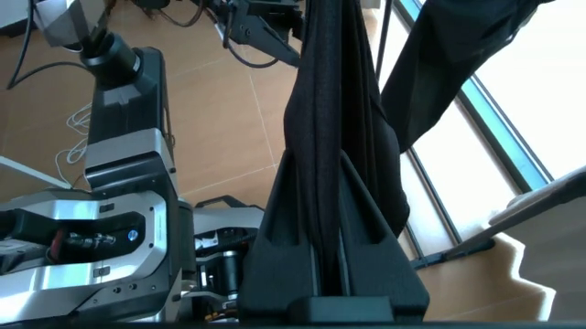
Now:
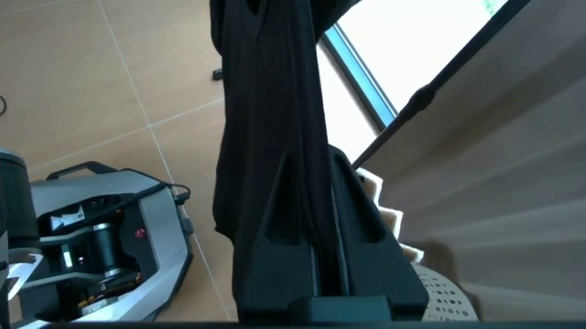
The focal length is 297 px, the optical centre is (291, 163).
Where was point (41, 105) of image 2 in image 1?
[196, 143]
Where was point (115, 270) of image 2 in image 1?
[236, 295]
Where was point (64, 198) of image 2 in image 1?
[205, 225]
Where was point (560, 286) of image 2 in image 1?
out of view
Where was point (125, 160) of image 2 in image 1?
[252, 195]
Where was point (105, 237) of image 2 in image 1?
[231, 263]
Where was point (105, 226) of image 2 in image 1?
[232, 253]
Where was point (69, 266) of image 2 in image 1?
[204, 285]
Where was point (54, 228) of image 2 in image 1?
[196, 248]
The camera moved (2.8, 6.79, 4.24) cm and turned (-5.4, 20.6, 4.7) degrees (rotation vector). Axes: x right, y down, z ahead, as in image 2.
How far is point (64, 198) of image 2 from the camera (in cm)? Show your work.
Same point in image 1: (205, 225)
Lens distortion: small
Corrected for the turn = (205, 225) rotated by (5.4, -20.6, -4.7) degrees = (78, 218)
Disparity in y = 218 - 198 = 20 px
Pixels from centre = 218 - 163 = 55 px
Depth = (focal length * move down - pixels from centre * move ahead) / disparity = (297 * 6.79 - 55 * 4.24) / 20 = (2016.63 - 233.2) / 20 = 1783.43 / 20 = 89.2 cm
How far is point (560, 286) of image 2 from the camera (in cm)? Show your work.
Same point in image 1: out of view, so can't triangulate
Depth by eye ~ 72.6 cm
